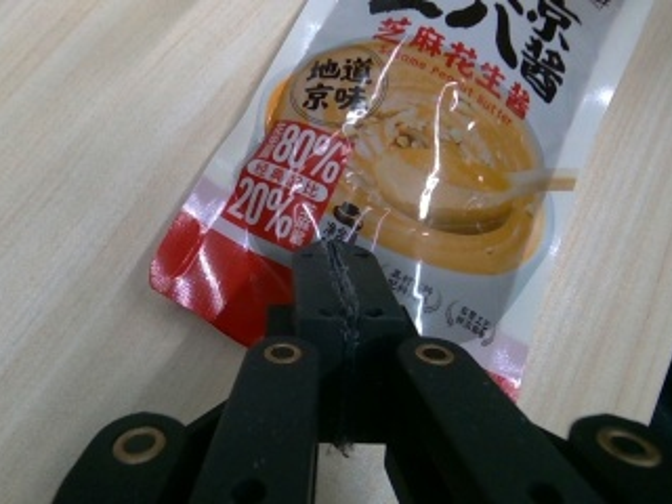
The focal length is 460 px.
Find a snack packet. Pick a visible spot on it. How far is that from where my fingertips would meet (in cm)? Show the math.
Where the fingertips would meet: pixel (328, 282), depth ≈ 11.4 cm
Snack packet: pixel (406, 148), depth ≈ 11.2 cm
Ahead = object depth - fingertip depth = 11.2 - 11.4 = -0.2 cm
Right of the fingertips ≈ 1.9 cm
Down from the fingertips ≈ -3.3 cm
Total distance = sqrt(ahead^2 + right^2 + down^2) = sqrt((-0.2)^2 + 1.9^2 + (-3.3)^2) = 3.8 cm
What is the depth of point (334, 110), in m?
0.114
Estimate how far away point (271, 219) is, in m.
0.111
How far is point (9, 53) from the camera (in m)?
0.122
